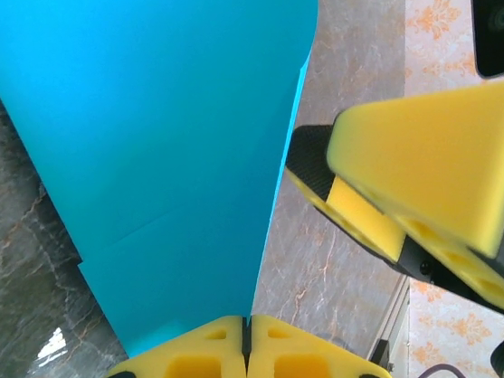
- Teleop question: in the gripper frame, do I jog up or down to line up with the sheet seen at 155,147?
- Up
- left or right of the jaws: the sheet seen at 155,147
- Left
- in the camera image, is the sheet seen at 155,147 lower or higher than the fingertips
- Higher
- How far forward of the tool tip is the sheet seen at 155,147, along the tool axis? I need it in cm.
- Roughly 1.1 centimetres
